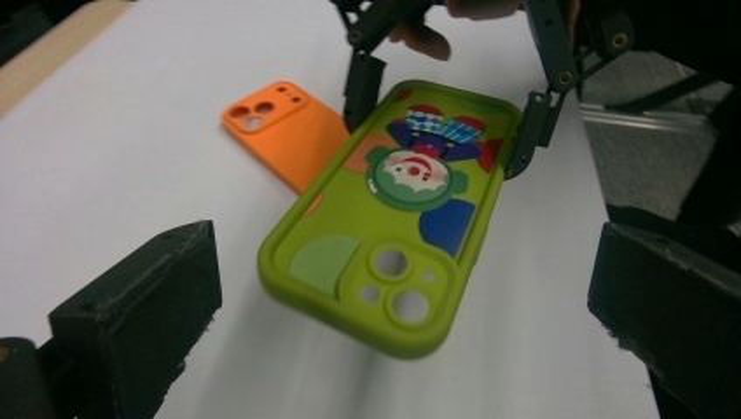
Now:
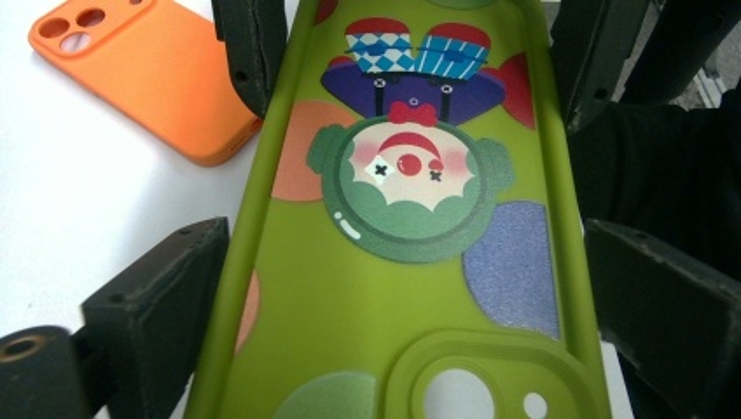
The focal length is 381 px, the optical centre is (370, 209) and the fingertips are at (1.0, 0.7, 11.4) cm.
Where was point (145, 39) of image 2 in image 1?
[299, 126]
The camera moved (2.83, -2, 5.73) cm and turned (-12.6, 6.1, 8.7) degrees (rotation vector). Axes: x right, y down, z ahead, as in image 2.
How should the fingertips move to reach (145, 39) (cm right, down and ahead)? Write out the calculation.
Same point in image 1: (299, 126)
Lens distortion: small
Corrected for the turn = (299, 126) rotated by (12.6, -6.1, -8.7) degrees = (229, 45)
Shift in x = 229 − 145 = 84 px
Pixels from centre = 229 − 370 = -141 px
Depth = (focal length × move right − pixels from centre × move ahead) ÷ shift = (381 × 2.83 − (-141) × 5.73) ÷ 84 = (1078.23 − (-807.93)) ÷ 84 = 1886.16 ÷ 84 = 22.5 cm
Right of the camera ≈ -13.4 cm
Down from the camera ≈ -10.2 cm
Offset = (right, down, depth) − fingertips = (-13.4, -10.2, 22.5) − (1.0, 0.7, 11.4) = (-14.4, -10.9, 11.1) cm
Would the fingertips close on that exact spot? no
